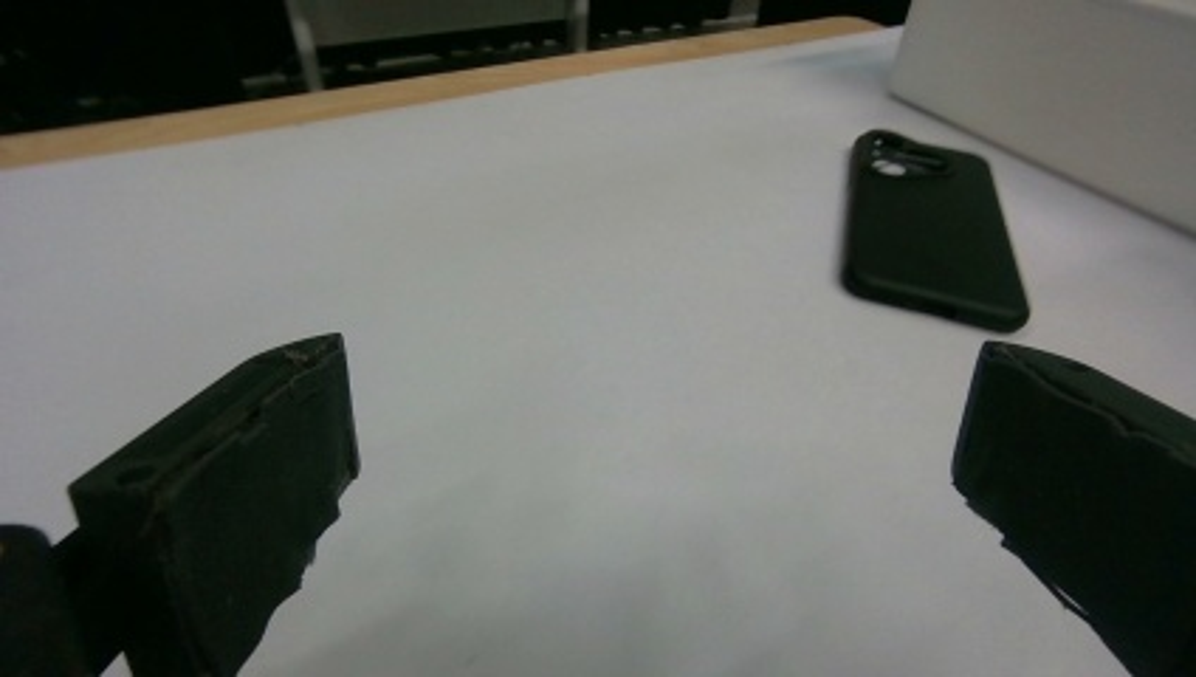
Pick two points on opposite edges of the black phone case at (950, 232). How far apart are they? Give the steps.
Real size: about 7.6 cm
Endpoints: (850, 208), (1012, 248)
Size in pixels = sqrt((1012 - 850)^2 + (248 - 208)^2) = 167 px
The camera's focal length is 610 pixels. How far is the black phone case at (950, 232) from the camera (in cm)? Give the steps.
Distance from the camera = focal length * real size / size in pixels = 610 * 7.6 / 167 = 27.8 cm
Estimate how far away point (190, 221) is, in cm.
28.2
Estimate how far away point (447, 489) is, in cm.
18.7
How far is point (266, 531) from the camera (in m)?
0.07
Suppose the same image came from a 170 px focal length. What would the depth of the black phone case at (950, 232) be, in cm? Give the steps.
Distance from the camera = focal length * real size / size in pixels = 170 * 7.6 / 167 = 7.7 cm
